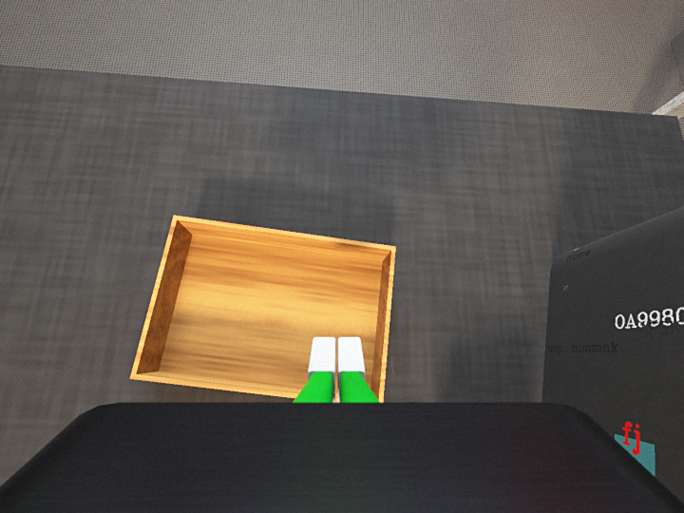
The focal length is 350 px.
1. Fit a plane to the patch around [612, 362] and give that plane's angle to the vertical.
0°
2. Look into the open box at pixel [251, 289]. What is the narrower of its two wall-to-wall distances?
8.4 cm
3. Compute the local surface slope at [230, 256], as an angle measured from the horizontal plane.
0°
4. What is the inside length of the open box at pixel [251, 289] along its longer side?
12.5 cm
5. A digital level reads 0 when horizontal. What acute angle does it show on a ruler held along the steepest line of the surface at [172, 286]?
90°
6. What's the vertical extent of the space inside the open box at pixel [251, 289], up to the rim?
2.8 cm
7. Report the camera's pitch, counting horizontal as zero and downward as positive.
74°
